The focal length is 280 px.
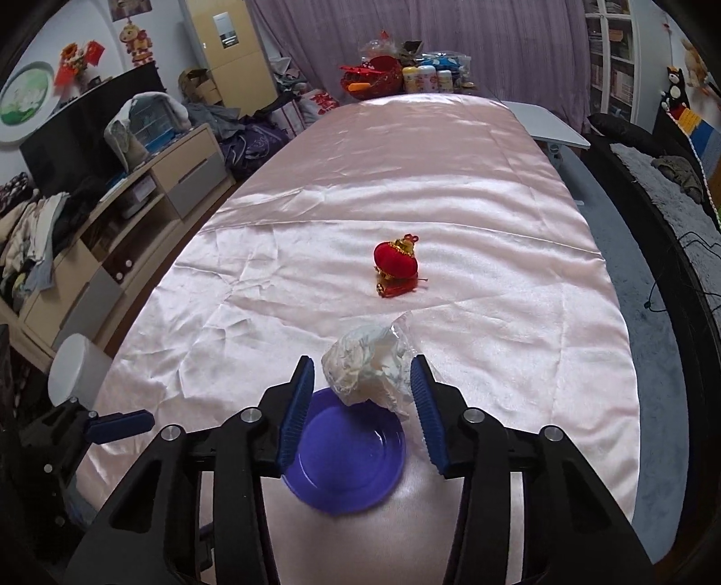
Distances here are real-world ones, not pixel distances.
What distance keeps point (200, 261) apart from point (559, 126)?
1257 mm

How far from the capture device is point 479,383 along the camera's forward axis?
0.520 ft

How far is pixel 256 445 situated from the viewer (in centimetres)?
6.7

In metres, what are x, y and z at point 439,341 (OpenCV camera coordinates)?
(0.055, 0.031, 0.184)

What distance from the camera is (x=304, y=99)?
67.19 inches

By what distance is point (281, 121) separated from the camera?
162.8cm

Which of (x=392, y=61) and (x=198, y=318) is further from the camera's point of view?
(x=392, y=61)

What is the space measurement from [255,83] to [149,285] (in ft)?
5.225

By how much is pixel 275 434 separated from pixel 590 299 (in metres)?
0.235

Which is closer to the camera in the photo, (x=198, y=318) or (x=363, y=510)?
(x=363, y=510)

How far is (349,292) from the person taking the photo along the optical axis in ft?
0.755

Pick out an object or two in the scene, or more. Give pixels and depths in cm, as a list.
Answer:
- red lantern ornament (395, 261): 21.0 cm
- pink satin tablecloth (405, 189): 30.8 cm
- purple plate (347, 468): 14.1 cm

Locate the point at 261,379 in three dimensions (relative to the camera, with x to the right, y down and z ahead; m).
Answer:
(-0.074, 0.062, 0.194)

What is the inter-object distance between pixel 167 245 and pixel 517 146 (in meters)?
1.540

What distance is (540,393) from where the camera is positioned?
0.464 feet

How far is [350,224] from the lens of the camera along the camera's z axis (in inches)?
11.24

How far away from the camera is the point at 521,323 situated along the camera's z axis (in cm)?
17.5

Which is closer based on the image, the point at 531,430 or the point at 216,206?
the point at 531,430
